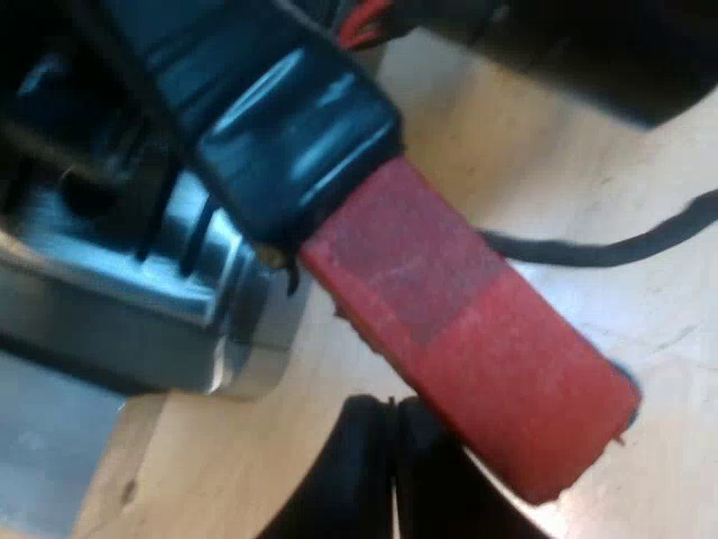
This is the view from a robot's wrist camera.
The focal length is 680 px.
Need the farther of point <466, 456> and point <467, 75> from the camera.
point <467, 75>
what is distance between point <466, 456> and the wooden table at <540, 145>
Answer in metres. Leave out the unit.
0.227
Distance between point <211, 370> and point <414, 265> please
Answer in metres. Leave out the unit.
0.150
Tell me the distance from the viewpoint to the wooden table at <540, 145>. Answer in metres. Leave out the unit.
0.294
